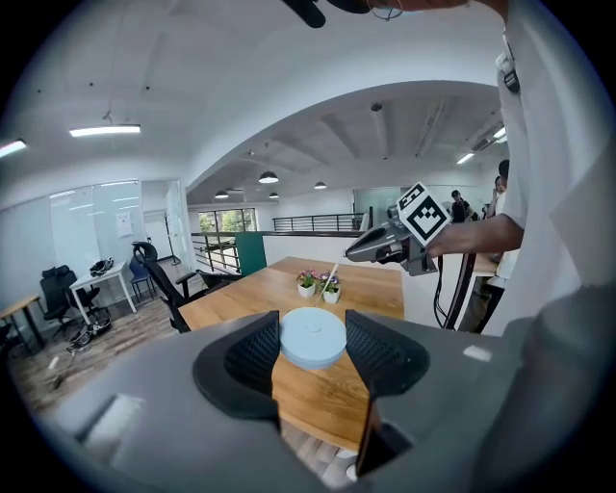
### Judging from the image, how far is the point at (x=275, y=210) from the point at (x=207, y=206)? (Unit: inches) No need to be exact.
approx 163in

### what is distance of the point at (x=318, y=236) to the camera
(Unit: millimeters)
1205mm.

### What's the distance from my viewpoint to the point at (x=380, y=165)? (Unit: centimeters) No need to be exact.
Depth: 576cm.

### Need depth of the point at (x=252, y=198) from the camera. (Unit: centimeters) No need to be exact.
Roughly 630cm from the viewpoint.

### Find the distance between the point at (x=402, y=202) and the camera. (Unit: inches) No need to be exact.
9in.

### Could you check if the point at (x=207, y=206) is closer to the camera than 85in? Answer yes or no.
no

